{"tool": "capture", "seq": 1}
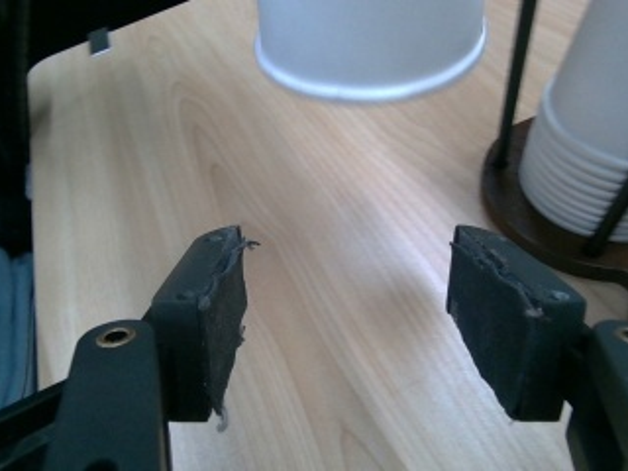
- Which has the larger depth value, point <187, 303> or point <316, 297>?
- Point <316, 297>
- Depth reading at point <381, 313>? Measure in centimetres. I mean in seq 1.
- 20.1 cm
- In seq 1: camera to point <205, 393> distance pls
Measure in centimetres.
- 7.6 cm
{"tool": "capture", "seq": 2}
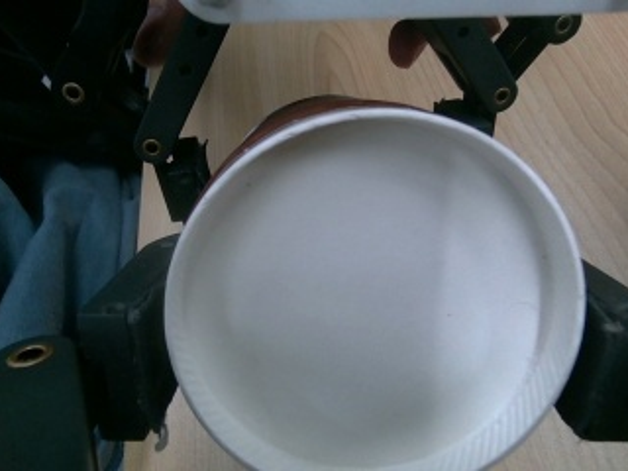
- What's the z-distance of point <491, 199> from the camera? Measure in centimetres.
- 6.8 cm
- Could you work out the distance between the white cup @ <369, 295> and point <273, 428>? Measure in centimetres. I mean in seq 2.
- 2.9 cm
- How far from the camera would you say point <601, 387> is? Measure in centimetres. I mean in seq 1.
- 6.2 cm
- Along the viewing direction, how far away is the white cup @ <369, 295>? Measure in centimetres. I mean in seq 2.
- 7.2 cm
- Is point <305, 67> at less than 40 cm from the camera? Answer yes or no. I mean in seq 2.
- Yes
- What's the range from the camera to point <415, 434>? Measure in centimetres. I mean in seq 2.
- 7.6 cm
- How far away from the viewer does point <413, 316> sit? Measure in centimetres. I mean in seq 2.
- 7.3 cm
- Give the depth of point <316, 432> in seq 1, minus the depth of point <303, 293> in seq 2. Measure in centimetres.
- 10.3 cm
